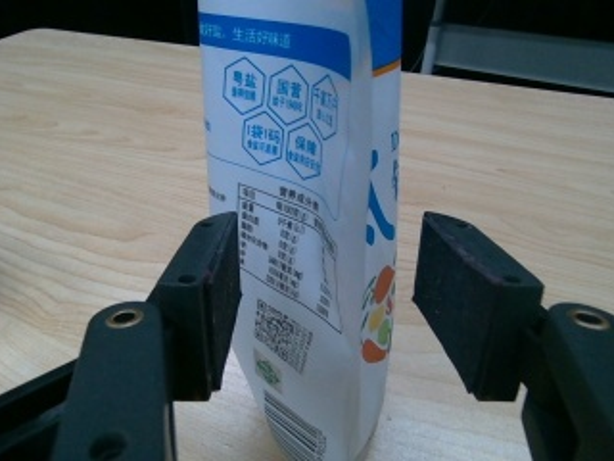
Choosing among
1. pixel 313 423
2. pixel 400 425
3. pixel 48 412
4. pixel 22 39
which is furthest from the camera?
pixel 22 39

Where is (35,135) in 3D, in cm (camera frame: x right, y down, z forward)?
(-24.6, -8.6, 36.9)

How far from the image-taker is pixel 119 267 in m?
0.245

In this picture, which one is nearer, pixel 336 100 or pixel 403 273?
pixel 336 100

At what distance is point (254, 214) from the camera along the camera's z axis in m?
0.117

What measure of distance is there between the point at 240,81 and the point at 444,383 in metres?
0.160

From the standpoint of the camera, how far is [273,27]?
86 mm

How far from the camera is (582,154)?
33.8 cm

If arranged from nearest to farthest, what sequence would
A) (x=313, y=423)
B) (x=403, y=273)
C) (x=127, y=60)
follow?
(x=313, y=423), (x=403, y=273), (x=127, y=60)

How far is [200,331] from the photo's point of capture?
73 mm

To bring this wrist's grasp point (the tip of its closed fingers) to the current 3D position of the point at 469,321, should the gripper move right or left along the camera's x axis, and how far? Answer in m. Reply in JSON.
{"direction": "right", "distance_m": 0.026}

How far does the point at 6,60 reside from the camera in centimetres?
51.8

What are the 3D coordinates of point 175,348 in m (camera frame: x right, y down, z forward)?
(-0.023, 0.021, 0.074)

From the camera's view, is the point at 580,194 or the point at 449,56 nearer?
the point at 580,194

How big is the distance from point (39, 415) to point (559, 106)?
46.6 cm

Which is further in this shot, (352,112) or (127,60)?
(127,60)

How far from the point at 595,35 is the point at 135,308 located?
165.7 cm

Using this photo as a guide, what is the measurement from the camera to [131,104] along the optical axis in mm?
415

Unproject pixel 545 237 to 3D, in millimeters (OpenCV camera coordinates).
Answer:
(149, 4, 264)

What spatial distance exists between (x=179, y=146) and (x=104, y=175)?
6.5 centimetres

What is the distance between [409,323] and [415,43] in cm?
157.0

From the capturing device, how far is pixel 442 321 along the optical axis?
3.65 inches

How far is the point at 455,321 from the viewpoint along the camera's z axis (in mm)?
87

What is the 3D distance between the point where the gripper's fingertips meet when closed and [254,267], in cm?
2.6

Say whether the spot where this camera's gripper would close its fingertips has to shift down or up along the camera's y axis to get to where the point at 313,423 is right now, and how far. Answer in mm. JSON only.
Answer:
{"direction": "down", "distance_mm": 56}

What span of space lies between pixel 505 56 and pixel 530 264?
1.430 meters

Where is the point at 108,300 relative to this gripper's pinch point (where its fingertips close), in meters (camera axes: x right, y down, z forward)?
(-0.115, 0.032, 0.114)
